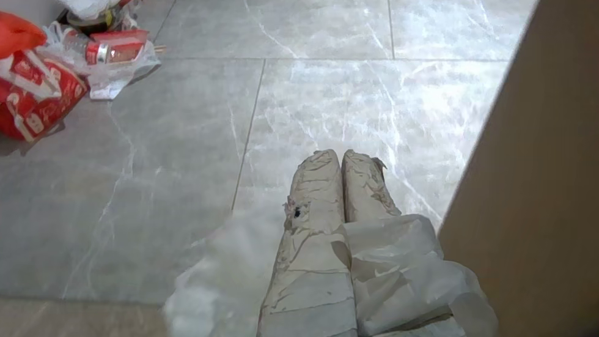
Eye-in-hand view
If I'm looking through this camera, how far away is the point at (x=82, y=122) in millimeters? 1144 mm
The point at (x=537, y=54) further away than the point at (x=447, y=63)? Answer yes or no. no
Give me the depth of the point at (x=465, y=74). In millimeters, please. 1178 mm
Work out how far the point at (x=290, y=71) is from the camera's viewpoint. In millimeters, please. 1234 mm
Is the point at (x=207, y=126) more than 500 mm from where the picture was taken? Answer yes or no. yes
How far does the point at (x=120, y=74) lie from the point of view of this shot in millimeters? 1225 mm
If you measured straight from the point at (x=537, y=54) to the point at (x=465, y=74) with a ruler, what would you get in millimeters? 1019 mm
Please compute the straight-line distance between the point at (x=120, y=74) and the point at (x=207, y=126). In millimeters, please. 361 mm
